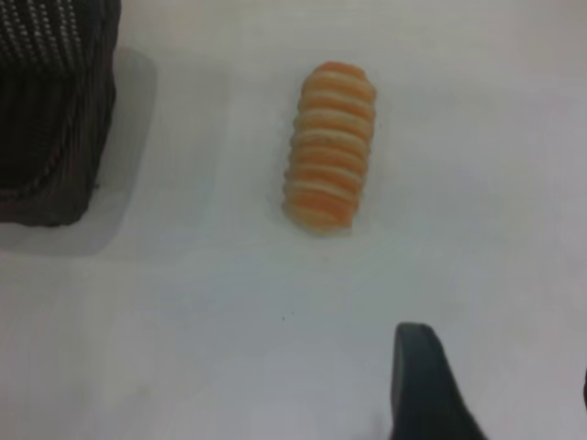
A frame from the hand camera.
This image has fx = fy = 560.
What distance separates the long bread at [328, 145] from the camera? (Unit: mm) Number only.
422
what is distance of the spot at pixel [40, 69] to the camera
(Unit: mm) Number only.
464
Which sits closer to the camera, the spot at pixel [275, 185] or the spot at pixel [224, 409], in this frame?
spot at pixel [224, 409]
Depth of the spot at pixel [418, 186] from the viewer? (Unit: mm) Number only.
452
